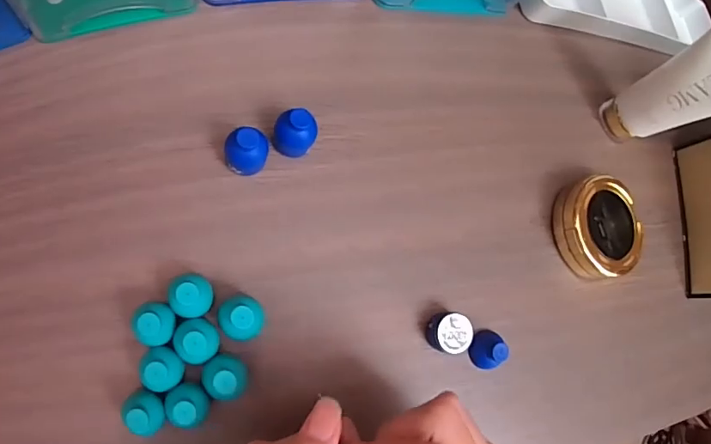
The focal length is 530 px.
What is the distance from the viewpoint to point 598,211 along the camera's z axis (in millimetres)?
353

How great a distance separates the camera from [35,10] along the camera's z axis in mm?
307

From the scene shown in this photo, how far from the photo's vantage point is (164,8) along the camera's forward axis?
32.6 cm

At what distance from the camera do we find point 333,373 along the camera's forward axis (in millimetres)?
320

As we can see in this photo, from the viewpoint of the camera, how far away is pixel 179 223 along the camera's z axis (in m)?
0.31

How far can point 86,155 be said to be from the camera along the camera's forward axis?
0.30 metres

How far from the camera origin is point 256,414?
0.30m

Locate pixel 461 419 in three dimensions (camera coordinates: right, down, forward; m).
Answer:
(0.050, 0.084, 0.218)

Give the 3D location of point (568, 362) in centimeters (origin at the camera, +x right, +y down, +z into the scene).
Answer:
(16.3, 9.4, 36.3)

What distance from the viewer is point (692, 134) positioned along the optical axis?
413mm

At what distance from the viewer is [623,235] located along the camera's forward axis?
1.178ft

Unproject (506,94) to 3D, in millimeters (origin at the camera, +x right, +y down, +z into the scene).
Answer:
(117, -100, 384)
